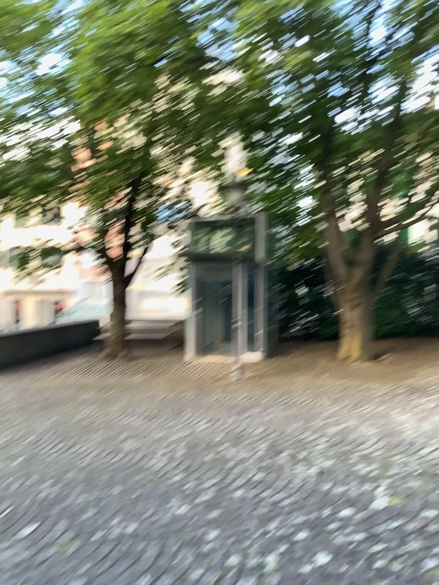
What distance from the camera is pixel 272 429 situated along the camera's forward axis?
182 inches

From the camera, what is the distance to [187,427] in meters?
4.86

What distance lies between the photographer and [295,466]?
3.82m

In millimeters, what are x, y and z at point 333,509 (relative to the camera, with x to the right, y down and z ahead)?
(733, 1421, 3084)

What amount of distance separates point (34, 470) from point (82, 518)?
1143 millimetres

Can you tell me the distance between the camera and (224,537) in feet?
9.13

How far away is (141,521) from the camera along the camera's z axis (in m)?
3.08

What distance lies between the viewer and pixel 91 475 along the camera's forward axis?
154 inches

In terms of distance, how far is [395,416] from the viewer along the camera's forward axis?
4.65m

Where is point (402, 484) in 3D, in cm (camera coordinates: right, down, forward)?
(126, 136, 332)

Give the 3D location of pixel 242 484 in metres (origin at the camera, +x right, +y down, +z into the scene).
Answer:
(0.18, 1.46, 3.58)

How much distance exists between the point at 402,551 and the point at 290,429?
211 centimetres

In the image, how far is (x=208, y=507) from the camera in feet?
10.6

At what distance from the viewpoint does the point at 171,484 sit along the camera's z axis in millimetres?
3654
